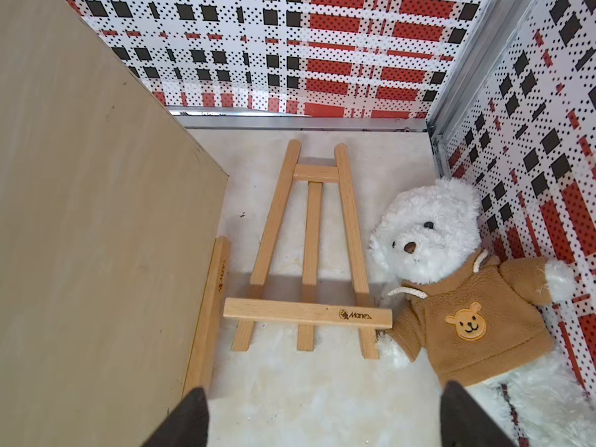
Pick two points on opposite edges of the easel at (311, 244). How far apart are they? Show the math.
Real span ≈ 23.1 cm
Endpoints: (305, 350), (316, 165)
Span in pixels = √((316 - 305)² + (350 - 165)²) = 185 px
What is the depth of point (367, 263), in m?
0.46
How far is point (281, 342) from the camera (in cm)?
41.5
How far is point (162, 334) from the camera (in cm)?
31.9
